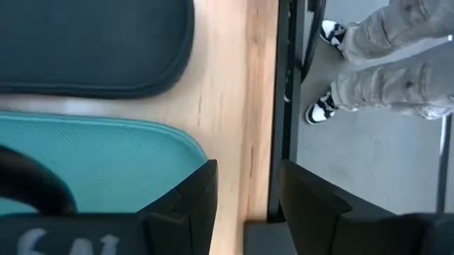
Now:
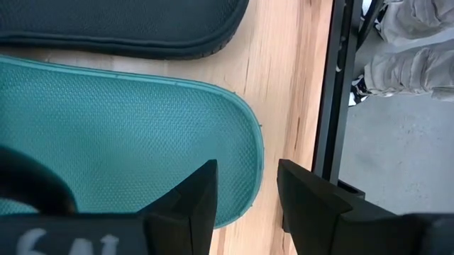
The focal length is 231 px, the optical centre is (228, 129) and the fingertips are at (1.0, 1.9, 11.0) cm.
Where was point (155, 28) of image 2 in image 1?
[102, 75]
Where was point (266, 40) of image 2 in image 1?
[216, 76]
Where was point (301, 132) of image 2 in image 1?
[255, 161]
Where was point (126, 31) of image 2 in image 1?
[74, 78]
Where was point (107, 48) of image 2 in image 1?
[56, 93]
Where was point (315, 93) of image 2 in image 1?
[266, 123]
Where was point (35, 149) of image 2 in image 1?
out of view
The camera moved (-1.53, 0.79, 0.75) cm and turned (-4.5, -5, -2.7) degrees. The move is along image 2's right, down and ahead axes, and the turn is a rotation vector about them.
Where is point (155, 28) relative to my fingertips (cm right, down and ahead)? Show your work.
Match in image 1: (102, 75)
Lens distortion: small
Without the rotation = (102, 75) rotated by (4.5, 5, 2.7) degrees = (128, 53)
Shift in x = 128 - 155 = -27 px
Pixels from centre = 128 - 228 = -100 px
Depth = (focal length · move right - pixels from centre · move ahead) / shift = (231 · (-1.53) - (-100) · 0.75) / (-27) = (-353.43 - (-75)) / (-27) = -278.43 / (-27) = 10.3 cm
Right of the camera = (x - centre x) · depth / focal length = (155 - 228) · 10.3 / 231 = -3.3 cm
Down from the camera = (y - centre y) · depth / focal length = (28 - 129) · 10.3 / 231 = -4.5 cm
Offset = (right, down, depth) - fingertips = (-3.3, -4.5, 10.3) - (1.0, 1.9, 11.0) = (-4.3, -6.4, -0.7) cm
Between the fingers? no
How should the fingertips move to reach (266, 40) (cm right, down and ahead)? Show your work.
Match in image 1: (216, 76)
Lens distortion: small
Without the rotation = (216, 76) rotated by (4.5, 5, 2.7) degrees = (239, 56)
Shift in x = 239 - 266 = -27 px
Pixels from centre = 239 - 228 = 11 px
Depth = (focal length · move right - pixels from centre · move ahead) / shift = (231 · (-1.53) - 11 · 0.75) / (-27) = (-353.43 - 8.25) / (-27) = -361.68 / (-27) = 13.4 cm
Right of the camera = (x - centre x) · depth / focal length = (266 - 228) · 13.4 / 231 = 2.2 cm
Down from the camera = (y - centre y) · depth / focal length = (40 - 129) · 13.4 / 231 = -5.2 cm
Offset = (right, down, depth) - fingertips = (2.2, -5.2, 13.4) - (1.0, 1.9, 11.0) = (1.2, -7.1, 2.4) cm
Between the fingers? no
